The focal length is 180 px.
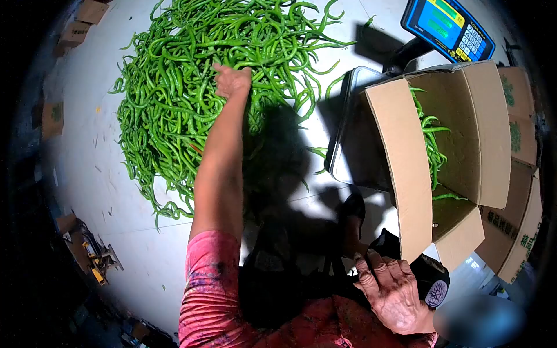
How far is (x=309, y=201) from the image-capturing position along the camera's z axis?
619 mm

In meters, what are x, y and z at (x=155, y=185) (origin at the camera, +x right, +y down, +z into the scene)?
(-0.566, 0.043, 0.640)

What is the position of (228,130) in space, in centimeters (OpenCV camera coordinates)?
(-9.0, -7.4, 27.5)

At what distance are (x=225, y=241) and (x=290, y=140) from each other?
41.0 cm

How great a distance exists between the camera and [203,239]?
0.645ft

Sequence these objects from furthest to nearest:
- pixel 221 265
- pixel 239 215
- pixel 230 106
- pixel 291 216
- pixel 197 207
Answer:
pixel 291 216 → pixel 230 106 → pixel 239 215 → pixel 197 207 → pixel 221 265

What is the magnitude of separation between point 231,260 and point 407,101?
1.067 feet

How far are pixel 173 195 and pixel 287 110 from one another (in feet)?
1.872

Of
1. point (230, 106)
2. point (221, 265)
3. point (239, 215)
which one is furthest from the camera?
point (230, 106)

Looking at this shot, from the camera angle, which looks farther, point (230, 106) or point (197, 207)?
point (230, 106)

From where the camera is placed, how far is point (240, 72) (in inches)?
14.11

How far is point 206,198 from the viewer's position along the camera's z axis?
22.3 cm

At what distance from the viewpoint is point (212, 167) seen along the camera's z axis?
0.240 m

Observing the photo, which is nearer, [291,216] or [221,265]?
[221,265]

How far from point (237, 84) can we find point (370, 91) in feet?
0.937

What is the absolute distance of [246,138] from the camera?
54.0 centimetres

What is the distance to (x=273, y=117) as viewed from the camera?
1.708 ft

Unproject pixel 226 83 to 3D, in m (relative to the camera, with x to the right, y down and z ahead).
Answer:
(-0.137, -0.219, 0.366)

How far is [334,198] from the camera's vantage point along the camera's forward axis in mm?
606

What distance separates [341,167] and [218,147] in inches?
13.59

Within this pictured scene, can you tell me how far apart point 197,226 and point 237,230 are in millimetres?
55

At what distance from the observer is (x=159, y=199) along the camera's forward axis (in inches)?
25.41
